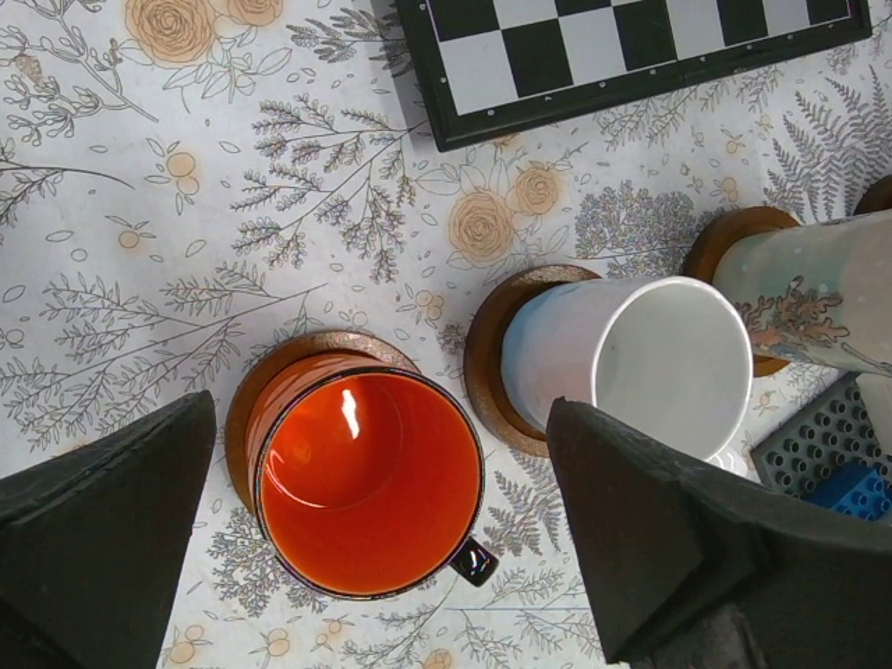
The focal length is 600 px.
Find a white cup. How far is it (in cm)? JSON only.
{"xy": [629, 344], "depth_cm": 33.4}
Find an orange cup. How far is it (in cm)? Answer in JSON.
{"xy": [361, 442], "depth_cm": 30.2}
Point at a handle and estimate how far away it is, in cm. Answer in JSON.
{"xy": [473, 563], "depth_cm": 24.8}
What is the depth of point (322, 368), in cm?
23.1
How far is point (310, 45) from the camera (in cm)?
29.4
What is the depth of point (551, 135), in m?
0.338
